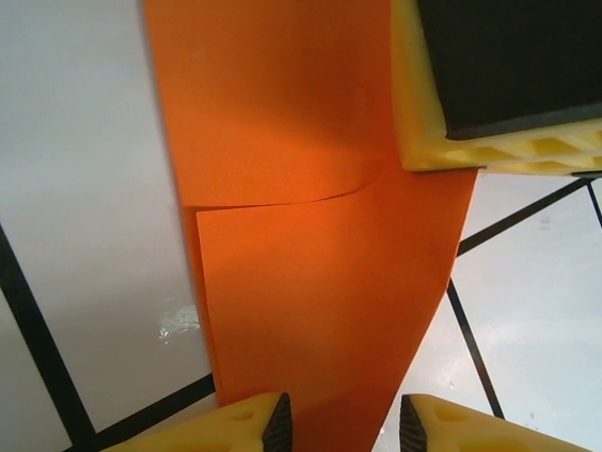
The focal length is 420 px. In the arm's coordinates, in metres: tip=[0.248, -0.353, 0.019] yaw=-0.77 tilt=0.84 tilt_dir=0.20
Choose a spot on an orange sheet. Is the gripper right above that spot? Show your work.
Orange sheet: pixel (321, 283)
Where the gripper would land: (320, 406)
Gap right in the picture ≈ -0.001 m
Gap up in the picture ≈ 0.030 m
Picture right, in the arm's axes = (cos(yaw), sin(yaw)) = (cos(-0.77), sin(-0.77)) = (0.718, -0.696)
Picture up, in the arm's axes = (-sin(yaw), cos(yaw)) = (0.696, 0.718)
Move = gap right · picture right + gap up · picture up = -0.001 · (0.718, -0.696) + 0.030 · (0.696, 0.718) = (0.020, 0.022) m
Goal = tip + move = (0.248, -0.353) + (0.020, 0.022) = (0.268, -0.331) m
Distance to move = √(0.020² + 0.022²) = 0.030 m
Lined up (within 0.02 m)? 0.030 ≥ 0.02, so no
